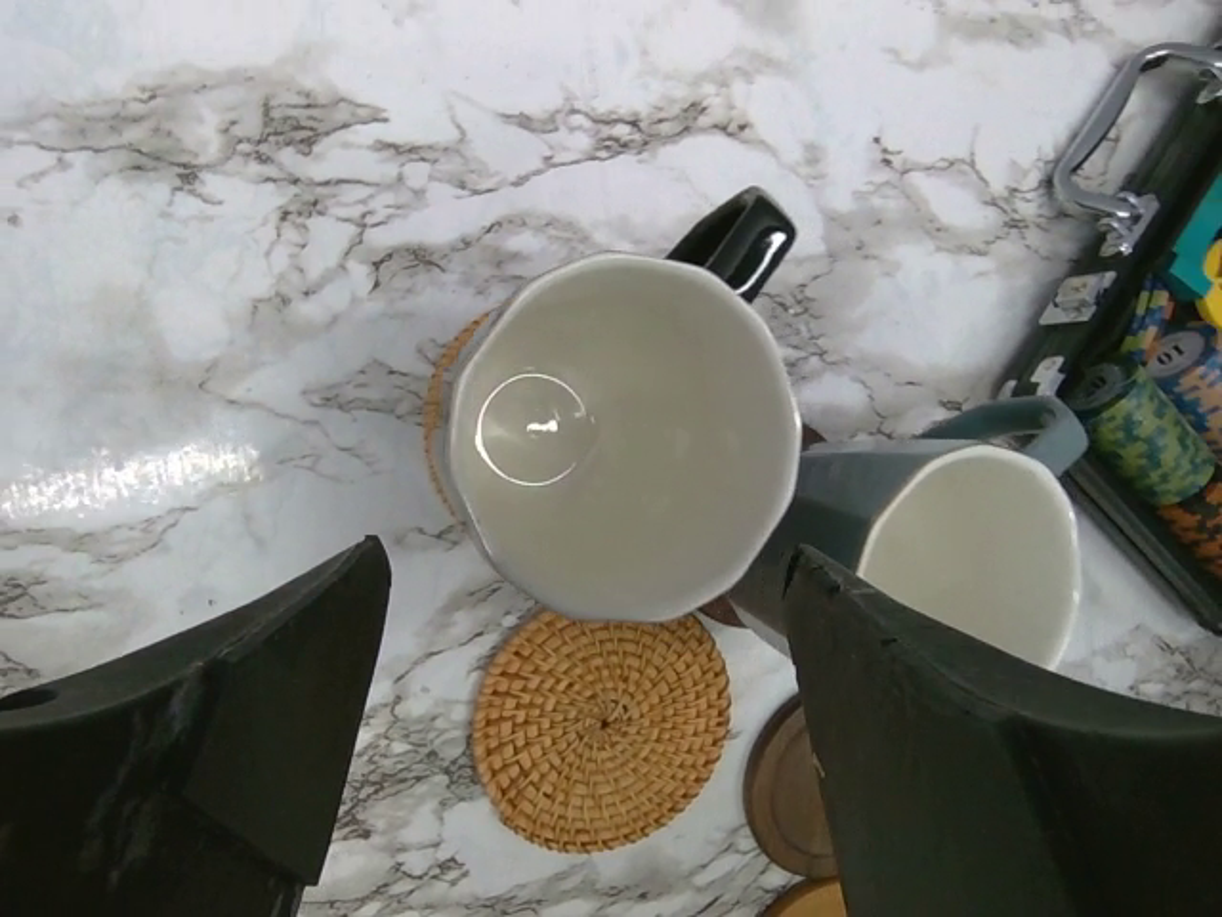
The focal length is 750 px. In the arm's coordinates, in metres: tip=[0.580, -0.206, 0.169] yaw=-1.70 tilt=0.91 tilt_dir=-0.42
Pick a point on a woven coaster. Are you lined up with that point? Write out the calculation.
Woven coaster: at (600, 717)
Going straight down, the gripper lands at: (552, 548)
Offset right in the picture ≈ 0.049 m
Offset up in the picture ≈ -0.082 m
Picture right, in the arm's axes = (cos(yaw), sin(yaw)) = (cos(-1.70), sin(-1.70)) = (-0.129, -0.992)
Picture up, in the arm's axes = (-sin(yaw), cos(yaw)) = (0.992, -0.129)
Move = offset right × picture right + offset up × picture up = 0.049 × (-0.129, -0.992) + (-0.082) × (0.992, -0.129) = (-0.088, -0.038) m
Target = tip + move = (0.580, -0.206) + (-0.088, -0.038) = (0.492, -0.244) m
Distance to move = √((-0.088)² + (-0.038)²) = 0.096 m
Lined up (within 0.02 m)? 0.096 ≥ 0.02, so no
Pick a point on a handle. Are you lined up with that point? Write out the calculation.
Handle: at (739, 243)
Going straight down, the gripper lands at: (552, 548)
Offset right in the picture ≈ 0.052 m
Offset up in the picture ≈ 0.075 m
Picture right, in the arm's axes = (cos(yaw), sin(yaw)) = (cos(-1.70), sin(-1.70)) = (-0.129, -0.992)
Picture up, in the arm's axes = (-sin(yaw), cos(yaw)) = (0.992, -0.129)
Move = offset right × picture right + offset up × picture up = 0.052 × (-0.129, -0.992) + 0.075 × (0.992, -0.129) = (0.068, -0.061) m
Target = tip + move = (0.580, -0.206) + (0.068, -0.061) = (0.648, -0.267) m
Distance to move = √(0.068² + (-0.061)²) = 0.091 m
Lined up (within 0.02 m)? 0.091 ≥ 0.02, so no
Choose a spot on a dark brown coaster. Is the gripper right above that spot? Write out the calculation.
Dark brown coaster: at (783, 801)
Going straight down, the gripper lands at: (552, 548)
Offset right in the picture ≈ 0.134 m
Offset up in the picture ≈ -0.131 m
Picture right, in the arm's axes = (cos(yaw), sin(yaw)) = (cos(-1.70), sin(-1.70)) = (-0.129, -0.992)
Picture up, in the arm's axes = (-sin(yaw), cos(yaw)) = (0.992, -0.129)
Move = offset right × picture right + offset up × picture up = 0.134 × (-0.129, -0.992) + (-0.131) × (0.992, -0.129) = (-0.147, -0.116) m
Target = tip + move = (0.580, -0.206) + (-0.147, -0.116) = (0.433, -0.322) m
Distance to move = √((-0.147)² + (-0.116)²) = 0.187 m
Lined up (within 0.02 m)? 0.187 ≥ 0.02, so no
